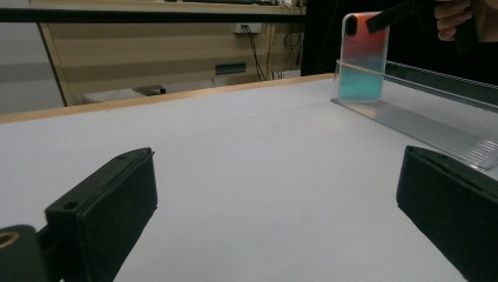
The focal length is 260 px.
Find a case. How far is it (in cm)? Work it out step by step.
Location: (364, 58)
Endpoints: (340, 54), (385, 59)
Size in the image = sqrt((385 - 340)^2 + (59 - 54)^2) = 45 px
Actual size: about 7.4 cm
Distance = focal length * actual size / size in the image = 260 * 7.4 / 45 = 42.8 cm
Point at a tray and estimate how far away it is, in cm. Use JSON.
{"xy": [435, 133], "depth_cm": 36.8}
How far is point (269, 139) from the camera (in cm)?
33.5
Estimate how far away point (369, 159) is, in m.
0.301
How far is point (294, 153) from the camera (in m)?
0.306
